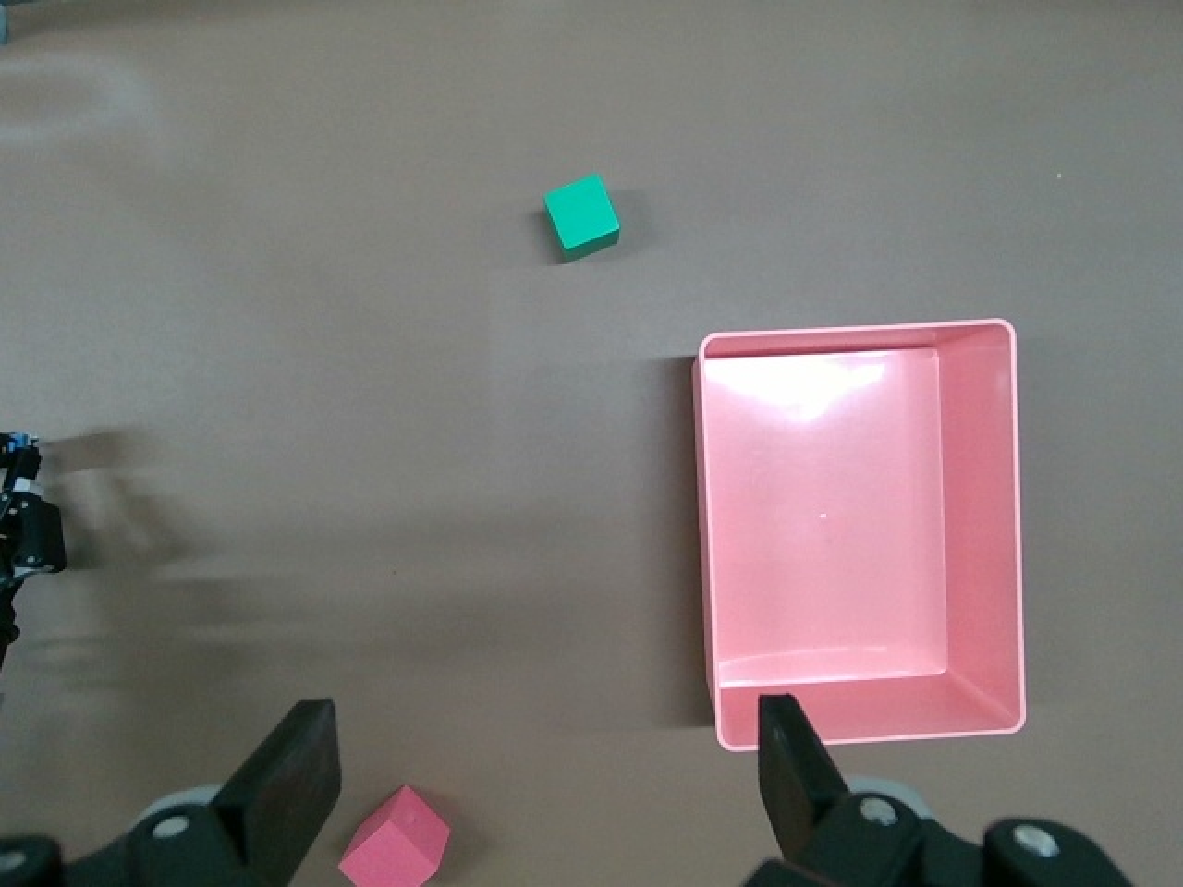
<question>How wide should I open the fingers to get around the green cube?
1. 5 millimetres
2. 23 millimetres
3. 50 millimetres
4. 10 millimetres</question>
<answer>3. 50 millimetres</answer>
